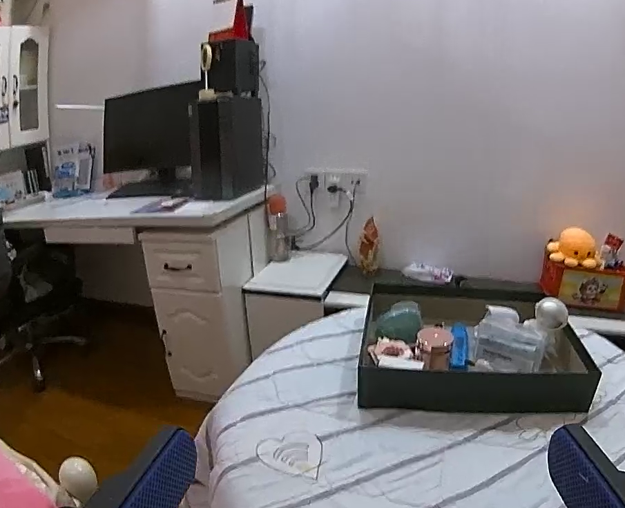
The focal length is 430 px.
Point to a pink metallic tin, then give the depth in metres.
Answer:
(438,347), 0.464 metres

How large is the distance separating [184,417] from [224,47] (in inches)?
52.60

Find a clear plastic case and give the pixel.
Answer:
[510,344]

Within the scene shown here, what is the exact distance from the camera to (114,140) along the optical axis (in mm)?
1744

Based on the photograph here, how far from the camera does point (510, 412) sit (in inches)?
16.18

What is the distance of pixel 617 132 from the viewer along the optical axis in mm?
1285

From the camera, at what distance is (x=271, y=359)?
54.2cm

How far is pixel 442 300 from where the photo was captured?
0.623m

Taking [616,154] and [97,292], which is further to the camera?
[97,292]

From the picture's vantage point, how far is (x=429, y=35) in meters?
1.413

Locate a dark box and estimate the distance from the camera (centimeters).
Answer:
(476, 392), 41.0 centimeters

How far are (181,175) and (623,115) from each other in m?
1.829

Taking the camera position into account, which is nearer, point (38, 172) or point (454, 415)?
point (454, 415)

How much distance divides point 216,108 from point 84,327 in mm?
1475

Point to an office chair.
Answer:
(20, 292)

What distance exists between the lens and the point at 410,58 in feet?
4.791

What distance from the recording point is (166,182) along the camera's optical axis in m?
1.779

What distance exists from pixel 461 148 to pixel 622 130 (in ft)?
2.189

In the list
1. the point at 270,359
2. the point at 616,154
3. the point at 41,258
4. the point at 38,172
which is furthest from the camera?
the point at 38,172

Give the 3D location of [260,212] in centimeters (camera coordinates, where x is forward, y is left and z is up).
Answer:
(161.7, 19.9, 16.0)

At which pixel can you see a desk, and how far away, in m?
(135,222), 1.364 m

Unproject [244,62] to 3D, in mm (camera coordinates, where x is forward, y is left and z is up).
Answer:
(1440, 265, 703)
